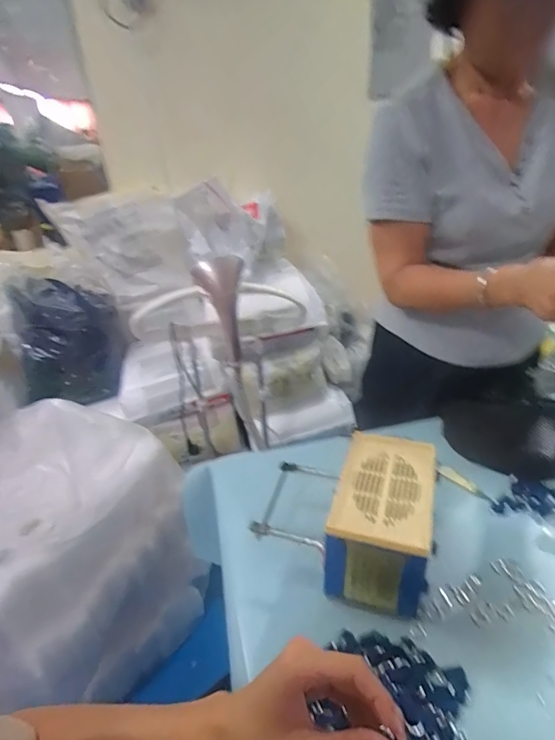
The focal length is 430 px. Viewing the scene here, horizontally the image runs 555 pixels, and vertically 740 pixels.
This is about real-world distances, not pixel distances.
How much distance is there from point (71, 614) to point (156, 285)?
3.565 feet

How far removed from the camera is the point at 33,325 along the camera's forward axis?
4.662 feet

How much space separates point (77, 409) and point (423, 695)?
3.056 feet

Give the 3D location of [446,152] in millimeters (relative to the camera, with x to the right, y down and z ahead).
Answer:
(252, -321, 652)

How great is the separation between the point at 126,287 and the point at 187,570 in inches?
39.32

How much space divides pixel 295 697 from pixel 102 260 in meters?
1.562

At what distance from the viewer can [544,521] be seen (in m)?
0.590

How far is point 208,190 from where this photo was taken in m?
1.608

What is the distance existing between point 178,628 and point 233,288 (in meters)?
0.942

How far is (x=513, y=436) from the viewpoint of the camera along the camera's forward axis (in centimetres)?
67.6

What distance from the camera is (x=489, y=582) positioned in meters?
0.519

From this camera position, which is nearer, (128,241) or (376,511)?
(376,511)

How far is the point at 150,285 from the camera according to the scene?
1.610 m

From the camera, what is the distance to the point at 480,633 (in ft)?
1.526

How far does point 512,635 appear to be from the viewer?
462mm

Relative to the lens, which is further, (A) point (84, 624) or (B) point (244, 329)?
(B) point (244, 329)

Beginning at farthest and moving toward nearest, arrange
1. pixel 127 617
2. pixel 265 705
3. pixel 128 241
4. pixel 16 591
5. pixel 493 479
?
pixel 128 241 > pixel 127 617 > pixel 16 591 > pixel 493 479 > pixel 265 705

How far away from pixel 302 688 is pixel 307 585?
0.225m

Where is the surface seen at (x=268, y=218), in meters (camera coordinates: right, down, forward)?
(-0.027, -0.490, 1.447)

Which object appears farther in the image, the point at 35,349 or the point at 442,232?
the point at 35,349

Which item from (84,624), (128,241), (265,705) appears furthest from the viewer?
(128,241)

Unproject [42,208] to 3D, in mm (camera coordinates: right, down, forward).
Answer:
(-808, -553, 1565)

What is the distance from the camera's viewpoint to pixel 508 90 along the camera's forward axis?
0.676m
